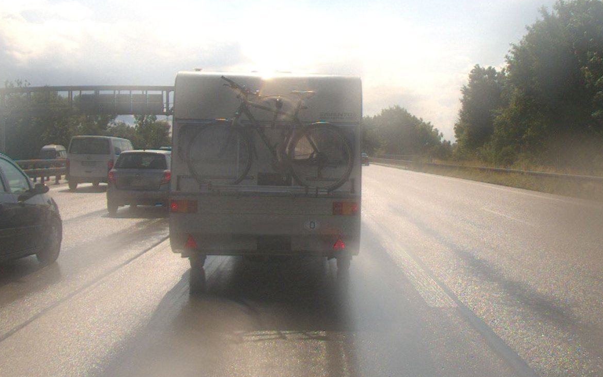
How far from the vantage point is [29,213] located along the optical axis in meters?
10.3

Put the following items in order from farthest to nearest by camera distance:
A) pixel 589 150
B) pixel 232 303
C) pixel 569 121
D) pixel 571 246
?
pixel 569 121, pixel 589 150, pixel 571 246, pixel 232 303

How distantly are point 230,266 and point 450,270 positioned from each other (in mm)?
3198

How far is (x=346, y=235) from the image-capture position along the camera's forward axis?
31.1 ft

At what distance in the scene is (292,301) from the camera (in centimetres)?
867

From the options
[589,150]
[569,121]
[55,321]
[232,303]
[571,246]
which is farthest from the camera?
[569,121]

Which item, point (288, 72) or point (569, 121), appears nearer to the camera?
point (288, 72)

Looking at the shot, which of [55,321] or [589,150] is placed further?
[589,150]

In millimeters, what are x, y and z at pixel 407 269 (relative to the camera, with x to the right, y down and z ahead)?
(1401, 1013, 11020)

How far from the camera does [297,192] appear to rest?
8783 millimetres

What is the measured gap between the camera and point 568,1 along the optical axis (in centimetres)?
4798

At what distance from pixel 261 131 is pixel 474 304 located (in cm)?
281

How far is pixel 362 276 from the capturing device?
30.0ft

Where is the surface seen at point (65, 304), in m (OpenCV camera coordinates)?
(-2.33, 1.09, 8.43)

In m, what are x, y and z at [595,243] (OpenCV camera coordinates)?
(5.06, 0.91, 14.24)

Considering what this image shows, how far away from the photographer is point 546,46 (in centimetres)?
4642

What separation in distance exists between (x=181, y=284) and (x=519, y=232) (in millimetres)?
9032

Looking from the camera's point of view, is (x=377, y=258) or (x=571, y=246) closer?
(x=377, y=258)

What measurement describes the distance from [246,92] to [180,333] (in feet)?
8.53

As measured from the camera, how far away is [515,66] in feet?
155

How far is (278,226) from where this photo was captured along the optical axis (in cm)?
920

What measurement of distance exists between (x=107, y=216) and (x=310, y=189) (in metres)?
11.5

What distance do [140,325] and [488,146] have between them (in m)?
60.1
